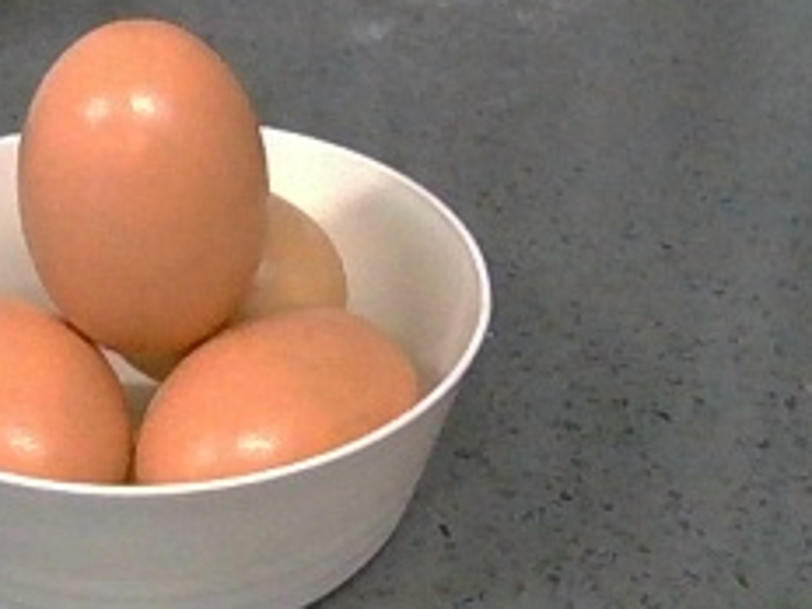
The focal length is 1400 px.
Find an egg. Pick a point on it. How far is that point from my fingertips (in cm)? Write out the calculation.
Where the fingertips would meet: pixel (342, 560), depth ≈ 10.0 cm
Egg: pixel (141, 190), depth ≈ 22.4 cm
Forward = object depth - fingertip depth = 22.4 - 10.0 = 12.4 cm
Right of the fingertips ≈ -2.3 cm
Down from the fingertips ≈ -3.2 cm
Distance = √(forward² + right² + down²) = √(12.4² + (-2.3)² + (-3.2)²) = 13.0 cm
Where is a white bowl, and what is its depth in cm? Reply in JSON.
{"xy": [131, 565], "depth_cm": 20.8}
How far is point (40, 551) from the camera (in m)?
0.21
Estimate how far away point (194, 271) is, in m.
0.23
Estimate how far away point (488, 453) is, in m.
0.28
